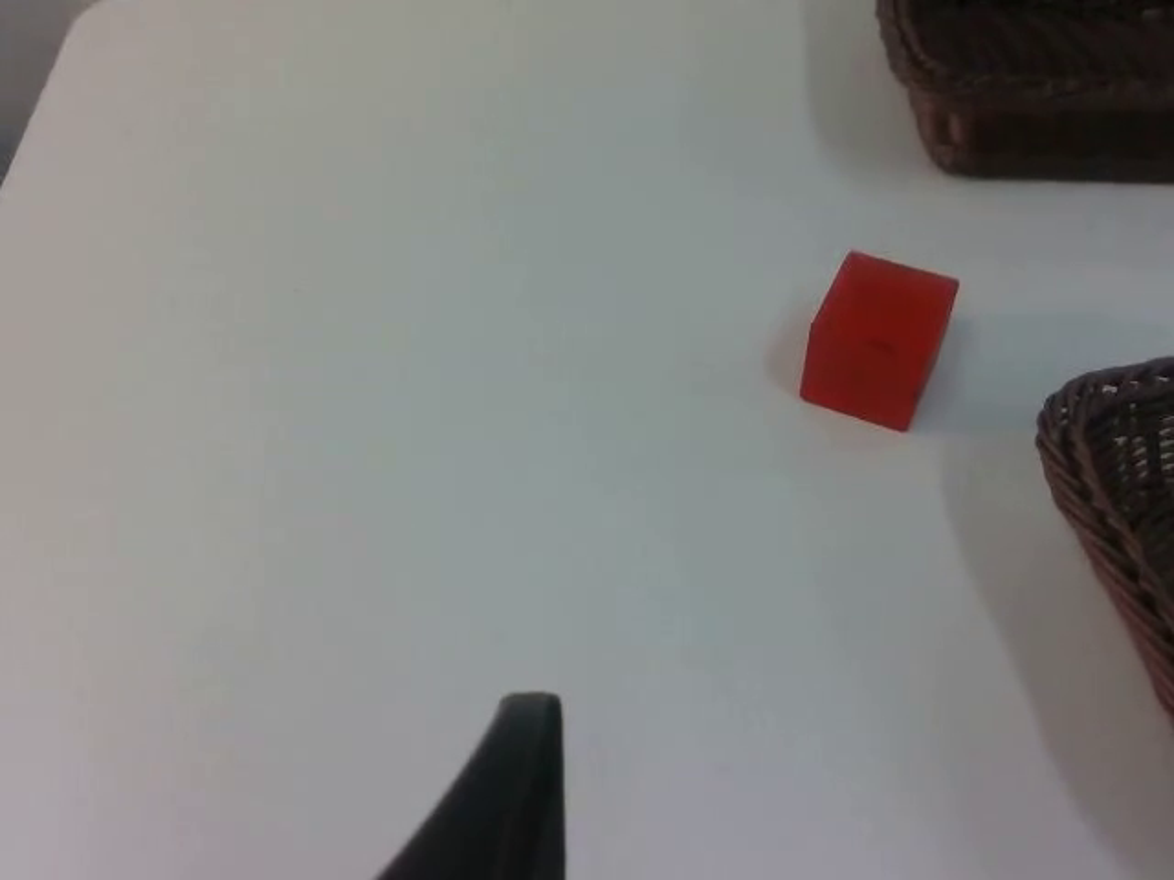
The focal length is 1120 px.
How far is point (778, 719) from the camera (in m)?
0.411
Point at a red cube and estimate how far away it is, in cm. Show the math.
Pixel: (877, 329)
Edge pixels: (851, 416), (897, 265)
Size in the image = sqrt((897 - 851)**2 + (416 - 265)**2) = 158 px
Physical size ~ 6.6 cm
Depth = focal length * physical size / size in the image = 1120 * 6.6 / 158 = 46.8 cm
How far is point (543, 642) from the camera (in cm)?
43.3
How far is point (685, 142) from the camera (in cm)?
61.1
